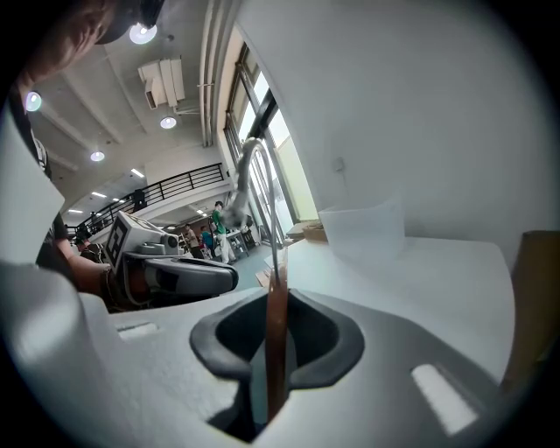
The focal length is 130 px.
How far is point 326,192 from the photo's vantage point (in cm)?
113.0

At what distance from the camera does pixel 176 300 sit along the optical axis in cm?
10.7

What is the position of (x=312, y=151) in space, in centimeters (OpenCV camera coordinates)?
(29.1, -63.0, 108.9)

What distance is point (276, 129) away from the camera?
78.18 inches

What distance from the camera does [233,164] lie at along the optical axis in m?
4.30

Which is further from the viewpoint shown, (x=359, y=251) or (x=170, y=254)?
(x=359, y=251)

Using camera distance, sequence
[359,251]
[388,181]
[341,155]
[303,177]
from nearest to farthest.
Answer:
1. [359,251]
2. [388,181]
3. [341,155]
4. [303,177]

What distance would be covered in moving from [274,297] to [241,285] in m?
2.55

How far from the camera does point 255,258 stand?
134.07 inches

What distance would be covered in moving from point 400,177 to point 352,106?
1.828 feet

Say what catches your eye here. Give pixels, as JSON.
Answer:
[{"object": "metal hook", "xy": [245, 170]}]

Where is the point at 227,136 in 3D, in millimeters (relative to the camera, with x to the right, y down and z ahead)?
(-1965, -3132, 4190)

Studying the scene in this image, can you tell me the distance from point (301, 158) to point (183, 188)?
5.26 meters

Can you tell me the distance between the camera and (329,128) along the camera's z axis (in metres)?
0.86

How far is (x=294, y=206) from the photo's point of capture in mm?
2371

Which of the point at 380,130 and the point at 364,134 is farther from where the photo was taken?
the point at 364,134

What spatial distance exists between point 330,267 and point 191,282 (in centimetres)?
59.5

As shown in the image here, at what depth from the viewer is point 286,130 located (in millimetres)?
1799
